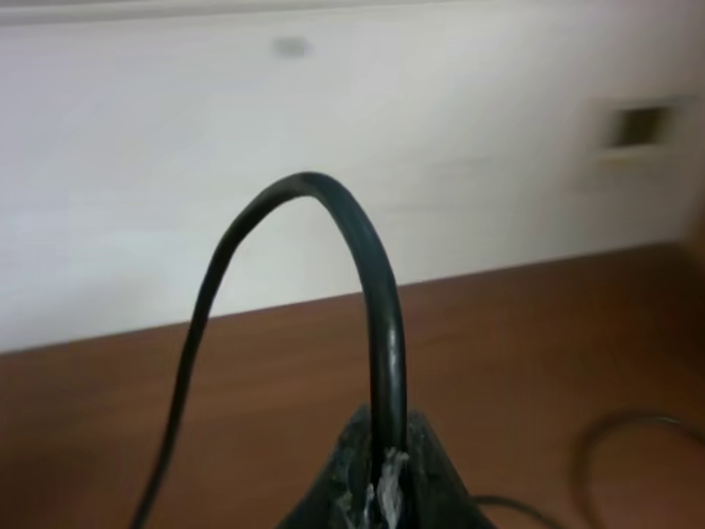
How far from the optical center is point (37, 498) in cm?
48.4

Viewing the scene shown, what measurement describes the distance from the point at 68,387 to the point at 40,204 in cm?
21.6

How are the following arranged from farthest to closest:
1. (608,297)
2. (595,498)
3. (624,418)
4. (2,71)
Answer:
1. (608,297)
2. (624,418)
3. (595,498)
4. (2,71)

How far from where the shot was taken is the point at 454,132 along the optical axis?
53.1cm

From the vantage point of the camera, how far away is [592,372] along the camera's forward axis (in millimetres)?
556

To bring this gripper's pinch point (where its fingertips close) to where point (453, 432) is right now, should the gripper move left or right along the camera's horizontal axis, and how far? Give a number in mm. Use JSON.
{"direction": "right", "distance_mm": 102}

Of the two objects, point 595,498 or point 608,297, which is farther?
point 608,297

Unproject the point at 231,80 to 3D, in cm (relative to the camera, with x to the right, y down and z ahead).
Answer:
(-11.2, -17.2, 45.4)

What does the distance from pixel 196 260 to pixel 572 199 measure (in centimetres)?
49.3

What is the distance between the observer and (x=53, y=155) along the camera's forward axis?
0.473 m

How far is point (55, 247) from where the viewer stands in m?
0.538

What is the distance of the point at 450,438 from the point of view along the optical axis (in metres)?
0.504

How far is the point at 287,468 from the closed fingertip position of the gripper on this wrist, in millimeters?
439

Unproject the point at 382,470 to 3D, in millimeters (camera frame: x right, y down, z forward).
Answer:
(5, 33, 76)

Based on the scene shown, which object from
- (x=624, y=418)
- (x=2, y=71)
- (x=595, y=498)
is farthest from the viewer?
(x=624, y=418)

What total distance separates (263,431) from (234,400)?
5.5cm

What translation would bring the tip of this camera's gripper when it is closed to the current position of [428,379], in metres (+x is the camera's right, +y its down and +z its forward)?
(0.082, 0.102, 0.466)

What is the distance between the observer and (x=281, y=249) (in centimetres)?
59.5

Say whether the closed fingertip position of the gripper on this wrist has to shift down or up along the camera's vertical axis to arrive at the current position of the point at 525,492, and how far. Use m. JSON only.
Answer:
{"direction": "down", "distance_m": 0.192}

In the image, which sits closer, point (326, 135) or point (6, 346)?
point (326, 135)

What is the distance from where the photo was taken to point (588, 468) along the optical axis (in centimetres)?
47.0

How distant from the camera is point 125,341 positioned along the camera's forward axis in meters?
0.626

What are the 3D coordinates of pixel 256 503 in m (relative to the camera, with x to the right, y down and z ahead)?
(-0.092, 0.230, 0.468)

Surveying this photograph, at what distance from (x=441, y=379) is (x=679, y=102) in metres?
0.451

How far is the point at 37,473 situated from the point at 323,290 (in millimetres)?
360

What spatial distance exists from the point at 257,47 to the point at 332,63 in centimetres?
7.0

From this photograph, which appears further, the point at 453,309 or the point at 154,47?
the point at 453,309
